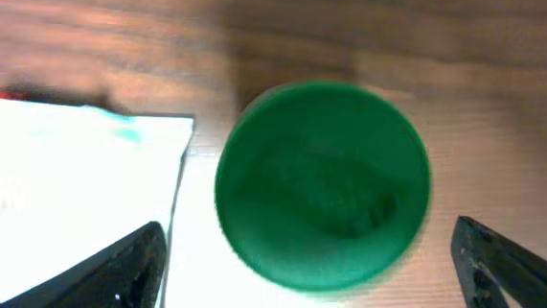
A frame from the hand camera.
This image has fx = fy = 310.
**Question:** Fingertips to the green-lidded jar at pixel (x=322, y=182): how far? Tell me briefly.
**Answer:** About 0.022 m.

